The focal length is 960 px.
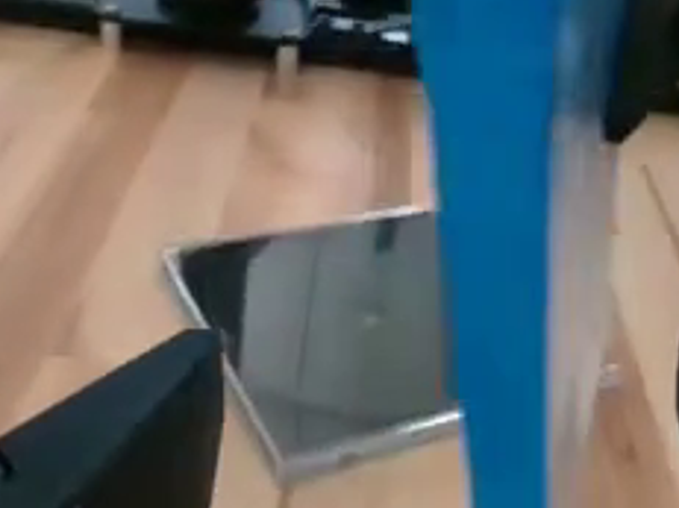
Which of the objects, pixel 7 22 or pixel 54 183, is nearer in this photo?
pixel 54 183

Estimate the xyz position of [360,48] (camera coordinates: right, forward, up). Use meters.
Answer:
(0.014, 0.606, 0.132)

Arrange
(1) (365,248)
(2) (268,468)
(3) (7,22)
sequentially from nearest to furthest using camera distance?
(2) (268,468) → (1) (365,248) → (3) (7,22)

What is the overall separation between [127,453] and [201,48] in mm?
552

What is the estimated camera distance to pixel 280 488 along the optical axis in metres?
0.317

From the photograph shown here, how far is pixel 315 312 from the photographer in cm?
39.0

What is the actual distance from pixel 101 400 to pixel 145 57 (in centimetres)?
53.3

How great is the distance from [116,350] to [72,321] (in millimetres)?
24

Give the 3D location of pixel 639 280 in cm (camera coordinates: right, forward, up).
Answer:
(14.6, 45.8, -1.3)

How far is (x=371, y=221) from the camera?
1.500ft

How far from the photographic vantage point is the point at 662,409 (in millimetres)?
377

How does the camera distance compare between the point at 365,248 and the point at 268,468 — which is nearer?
the point at 268,468

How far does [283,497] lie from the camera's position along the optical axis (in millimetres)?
315

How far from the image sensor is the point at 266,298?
0.394m

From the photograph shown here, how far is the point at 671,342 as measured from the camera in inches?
16.43

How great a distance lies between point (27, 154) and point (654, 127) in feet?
1.310

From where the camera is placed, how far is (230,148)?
50.7 cm
